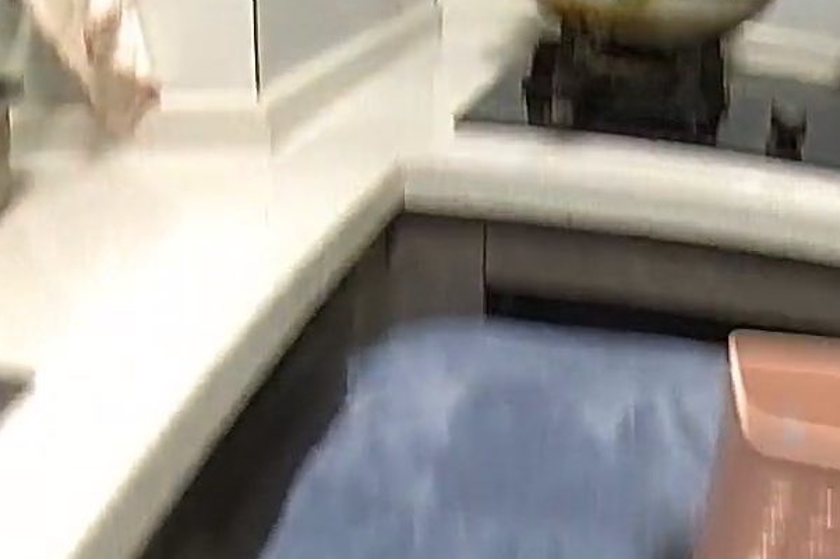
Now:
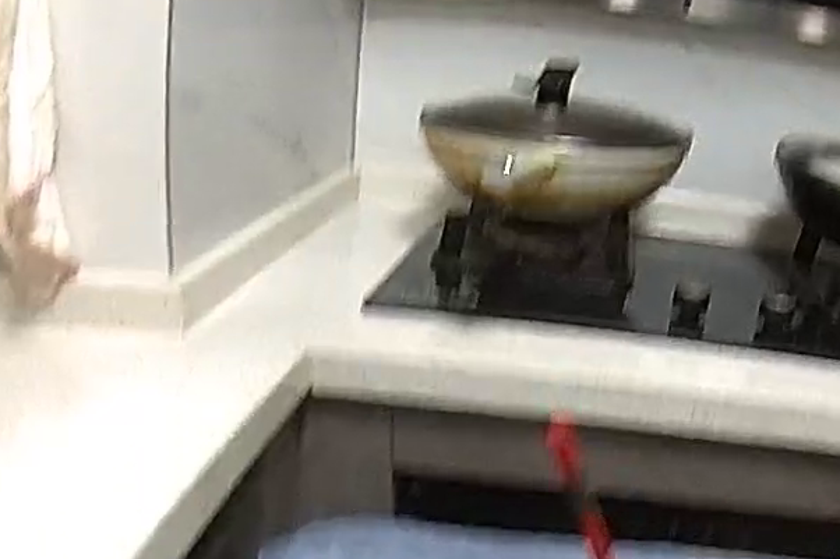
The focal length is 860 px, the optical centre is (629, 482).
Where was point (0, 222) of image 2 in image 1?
[79, 50]
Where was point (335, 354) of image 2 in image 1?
[427, 170]
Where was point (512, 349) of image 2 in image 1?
[607, 166]
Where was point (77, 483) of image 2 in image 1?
[165, 287]
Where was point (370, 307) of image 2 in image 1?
[462, 124]
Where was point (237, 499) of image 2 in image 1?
[328, 307]
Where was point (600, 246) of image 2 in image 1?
[694, 72]
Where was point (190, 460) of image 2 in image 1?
[283, 262]
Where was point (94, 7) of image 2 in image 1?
out of view
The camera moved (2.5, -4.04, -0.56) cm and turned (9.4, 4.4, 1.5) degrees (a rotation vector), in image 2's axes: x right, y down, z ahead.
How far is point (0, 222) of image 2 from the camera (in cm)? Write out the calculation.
Match in image 1: (79, 50)
Lens distortion: too large to triangulate
Depth ≈ 61.1 cm
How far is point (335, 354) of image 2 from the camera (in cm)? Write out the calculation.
Match in image 1: (427, 170)
Lens distortion: too large to triangulate
Depth ≈ 73.5 cm
